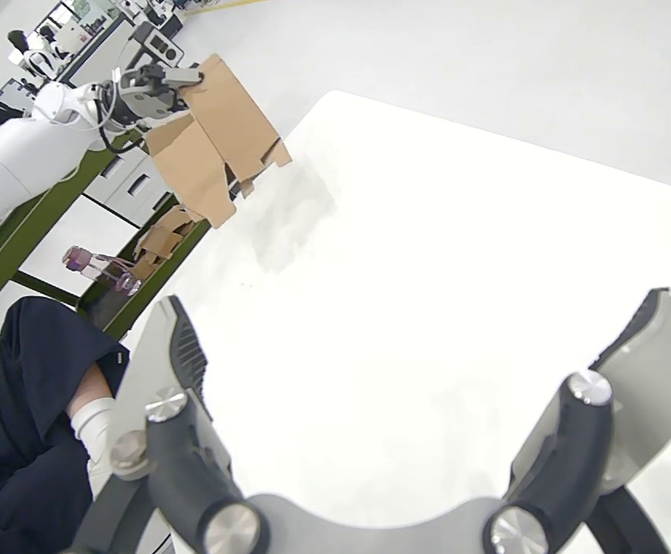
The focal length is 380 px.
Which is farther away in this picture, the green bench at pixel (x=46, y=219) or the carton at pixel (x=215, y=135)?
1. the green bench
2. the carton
1
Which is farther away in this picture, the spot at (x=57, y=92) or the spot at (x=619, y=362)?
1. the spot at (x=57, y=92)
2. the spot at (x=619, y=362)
1
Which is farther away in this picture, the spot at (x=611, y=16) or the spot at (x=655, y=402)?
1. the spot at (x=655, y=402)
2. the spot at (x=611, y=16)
2
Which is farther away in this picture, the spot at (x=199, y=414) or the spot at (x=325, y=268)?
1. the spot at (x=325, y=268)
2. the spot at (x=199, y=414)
1
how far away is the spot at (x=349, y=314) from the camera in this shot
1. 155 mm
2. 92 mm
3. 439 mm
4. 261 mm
3
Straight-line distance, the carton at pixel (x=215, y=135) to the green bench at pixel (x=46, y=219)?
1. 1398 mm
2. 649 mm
2
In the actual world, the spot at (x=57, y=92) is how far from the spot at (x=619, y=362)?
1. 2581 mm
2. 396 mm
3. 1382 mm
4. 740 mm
4
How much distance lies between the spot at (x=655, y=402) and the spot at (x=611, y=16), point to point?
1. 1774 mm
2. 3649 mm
1
